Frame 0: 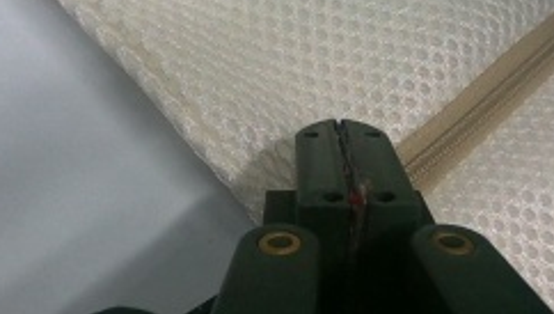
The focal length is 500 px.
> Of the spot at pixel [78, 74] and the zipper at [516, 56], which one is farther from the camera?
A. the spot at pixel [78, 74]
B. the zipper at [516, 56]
B.
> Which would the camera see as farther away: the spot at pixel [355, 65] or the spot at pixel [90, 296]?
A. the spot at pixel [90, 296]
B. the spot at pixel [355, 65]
B.
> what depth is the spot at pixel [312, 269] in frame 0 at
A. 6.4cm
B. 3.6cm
A.
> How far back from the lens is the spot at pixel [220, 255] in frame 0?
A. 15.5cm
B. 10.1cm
B.
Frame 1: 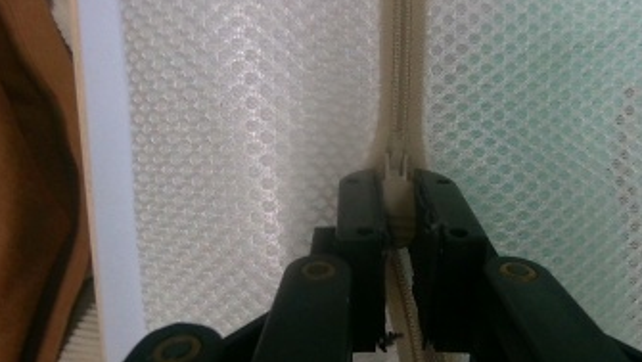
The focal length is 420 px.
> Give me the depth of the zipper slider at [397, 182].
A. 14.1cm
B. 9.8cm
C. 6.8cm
B.
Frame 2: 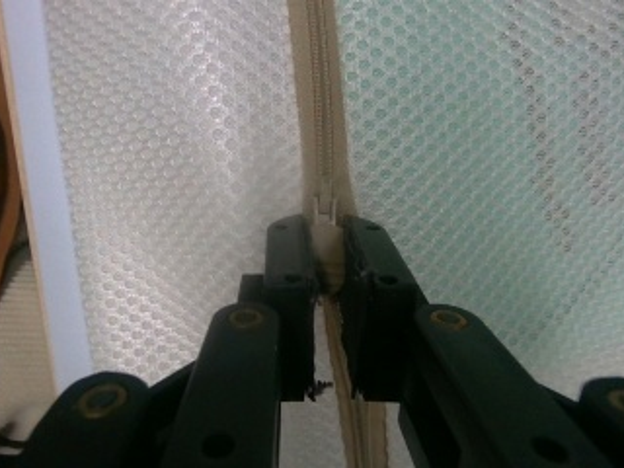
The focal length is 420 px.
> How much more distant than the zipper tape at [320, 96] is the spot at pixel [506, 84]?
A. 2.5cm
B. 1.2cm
A.
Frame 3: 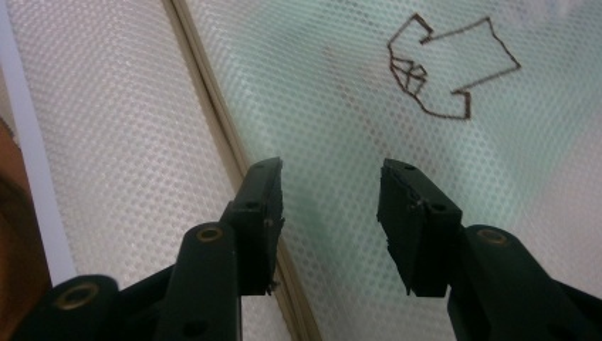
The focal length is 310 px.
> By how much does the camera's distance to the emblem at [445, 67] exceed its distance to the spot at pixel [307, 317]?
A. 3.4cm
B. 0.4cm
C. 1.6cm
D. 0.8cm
A.
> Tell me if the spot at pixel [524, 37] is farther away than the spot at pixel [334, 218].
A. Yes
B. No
A.
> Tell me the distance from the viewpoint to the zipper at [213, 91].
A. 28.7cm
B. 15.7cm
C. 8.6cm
B.
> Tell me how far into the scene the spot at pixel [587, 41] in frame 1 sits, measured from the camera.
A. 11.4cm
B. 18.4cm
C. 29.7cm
A.
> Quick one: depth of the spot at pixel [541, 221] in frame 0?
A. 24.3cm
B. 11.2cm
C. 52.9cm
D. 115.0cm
B.
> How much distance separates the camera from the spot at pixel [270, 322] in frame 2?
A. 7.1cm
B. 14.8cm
A.
